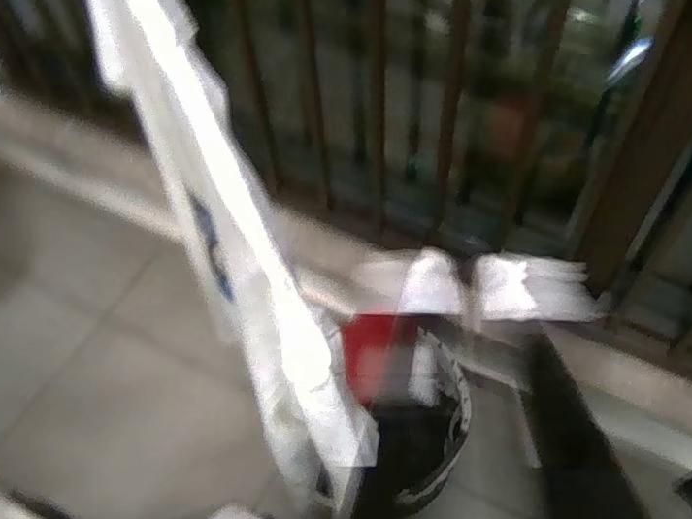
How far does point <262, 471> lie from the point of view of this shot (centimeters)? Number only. 139.1
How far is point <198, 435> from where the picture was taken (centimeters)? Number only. 146.0
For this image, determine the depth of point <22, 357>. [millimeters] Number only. 1631
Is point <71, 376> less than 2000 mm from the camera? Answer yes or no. yes
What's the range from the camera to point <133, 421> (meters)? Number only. 1.502
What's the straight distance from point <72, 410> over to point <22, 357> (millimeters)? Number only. 208
